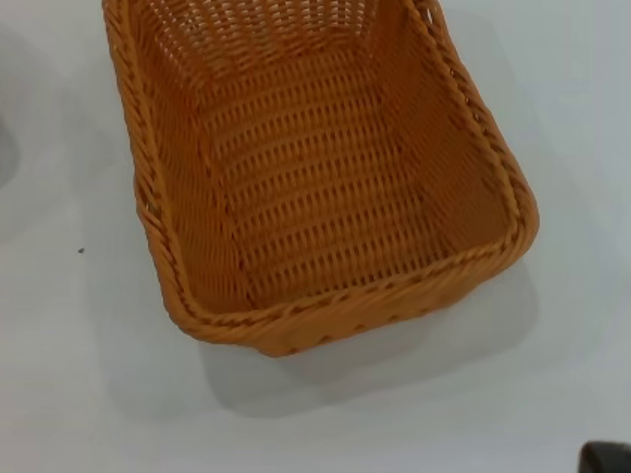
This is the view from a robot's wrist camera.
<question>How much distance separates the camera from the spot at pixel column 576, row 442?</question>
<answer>roughly 18.8 inches</answer>
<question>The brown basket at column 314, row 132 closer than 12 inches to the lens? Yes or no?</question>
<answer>no</answer>
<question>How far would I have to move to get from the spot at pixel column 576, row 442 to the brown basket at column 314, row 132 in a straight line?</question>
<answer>roughly 10.2 inches</answer>
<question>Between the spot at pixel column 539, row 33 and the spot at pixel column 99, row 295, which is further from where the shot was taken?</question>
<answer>the spot at pixel column 539, row 33</answer>
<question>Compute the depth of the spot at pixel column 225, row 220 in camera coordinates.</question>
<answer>roughly 22.3 inches</answer>
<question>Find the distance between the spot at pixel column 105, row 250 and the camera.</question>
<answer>roughly 22.7 inches</answer>
